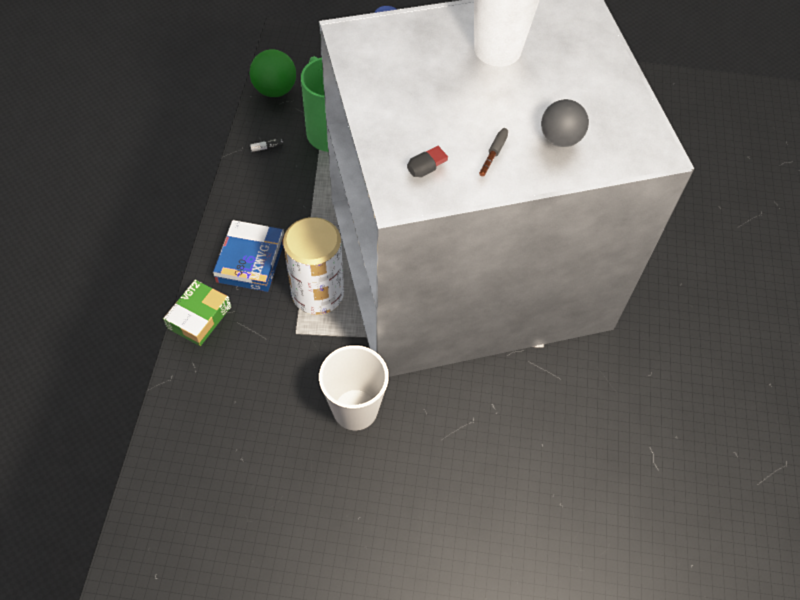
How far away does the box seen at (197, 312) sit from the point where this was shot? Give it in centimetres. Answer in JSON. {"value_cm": 103.5}
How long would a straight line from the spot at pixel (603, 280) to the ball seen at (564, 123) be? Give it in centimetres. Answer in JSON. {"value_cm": 23.2}
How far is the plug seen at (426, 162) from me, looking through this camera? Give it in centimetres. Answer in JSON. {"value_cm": 78.0}
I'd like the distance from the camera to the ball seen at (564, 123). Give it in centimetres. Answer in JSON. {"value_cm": 77.8}
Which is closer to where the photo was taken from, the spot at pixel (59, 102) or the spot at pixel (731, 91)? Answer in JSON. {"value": "spot at pixel (731, 91)"}
